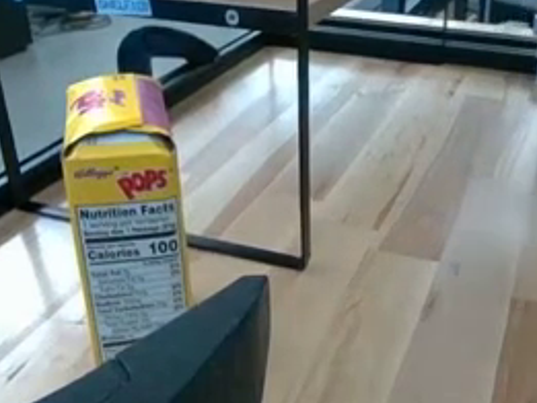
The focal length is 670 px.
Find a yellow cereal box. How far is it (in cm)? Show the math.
Position in the image: (122, 163)
Endpoints: (73, 224), (181, 206)
Apparent size = √((181 − 73)² + (224 − 206)²) = 109 px
Real size ≈ 3.9 cm
Depth = focal length × real size / apparent size = 670 × 3.9 / 109 = 24.0 cm
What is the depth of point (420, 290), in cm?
37.1
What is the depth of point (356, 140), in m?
0.546
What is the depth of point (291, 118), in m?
0.586
